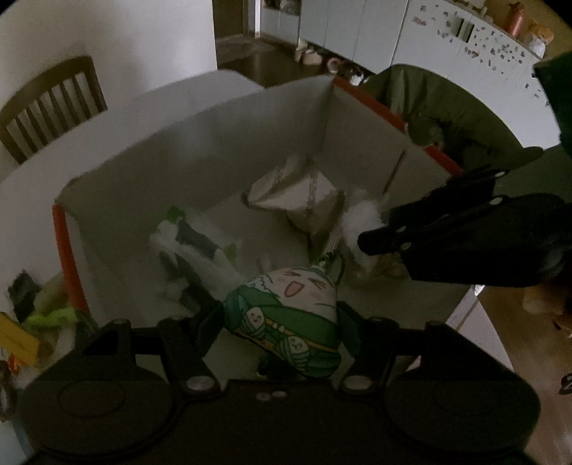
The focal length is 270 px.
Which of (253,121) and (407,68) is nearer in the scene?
(253,121)

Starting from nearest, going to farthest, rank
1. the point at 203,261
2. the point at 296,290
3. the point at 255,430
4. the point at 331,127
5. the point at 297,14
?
the point at 255,430
the point at 296,290
the point at 203,261
the point at 331,127
the point at 297,14

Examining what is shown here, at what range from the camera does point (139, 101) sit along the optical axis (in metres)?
0.361

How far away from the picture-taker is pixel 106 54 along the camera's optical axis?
0.655 metres

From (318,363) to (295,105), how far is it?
0.211 m

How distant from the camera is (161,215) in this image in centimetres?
21.6

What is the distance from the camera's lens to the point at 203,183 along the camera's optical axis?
0.741 ft

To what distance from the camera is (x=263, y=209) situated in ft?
0.829

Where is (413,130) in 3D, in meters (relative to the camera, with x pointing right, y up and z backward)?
(0.293, 0.241, -0.503)

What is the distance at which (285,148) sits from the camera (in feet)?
0.852

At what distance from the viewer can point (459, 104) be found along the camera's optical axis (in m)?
0.420

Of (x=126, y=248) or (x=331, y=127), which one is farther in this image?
(x=331, y=127)

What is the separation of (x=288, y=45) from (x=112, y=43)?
1878 millimetres

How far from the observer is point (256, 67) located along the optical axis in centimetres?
184.6

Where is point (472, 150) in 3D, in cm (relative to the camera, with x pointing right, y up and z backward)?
(39.5, 18.4, -42.3)

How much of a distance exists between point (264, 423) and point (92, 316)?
116 millimetres

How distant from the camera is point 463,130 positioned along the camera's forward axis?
0.429m

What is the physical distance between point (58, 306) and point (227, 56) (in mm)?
2438

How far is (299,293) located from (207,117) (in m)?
0.144

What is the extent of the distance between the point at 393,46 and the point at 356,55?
0.343 meters

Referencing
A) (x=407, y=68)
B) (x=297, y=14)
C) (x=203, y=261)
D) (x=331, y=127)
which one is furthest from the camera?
(x=297, y=14)

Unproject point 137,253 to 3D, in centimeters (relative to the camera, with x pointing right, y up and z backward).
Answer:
(-13.5, -1.4, -22.3)

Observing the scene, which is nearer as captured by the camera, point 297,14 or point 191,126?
point 191,126
